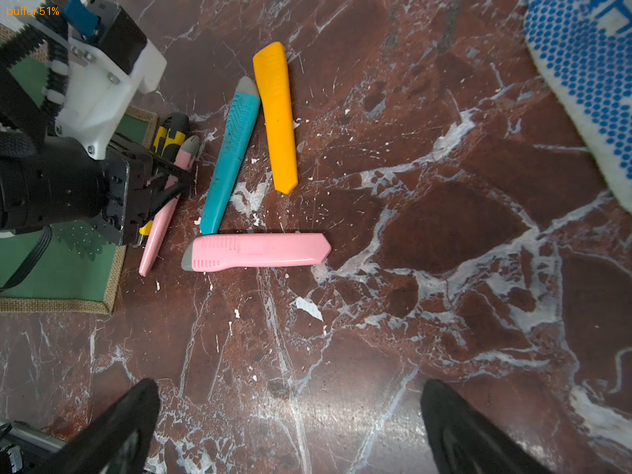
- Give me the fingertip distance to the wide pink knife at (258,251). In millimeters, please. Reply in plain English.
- Measured from the fingertips, the wide pink knife at (258,251) is 152 mm away.
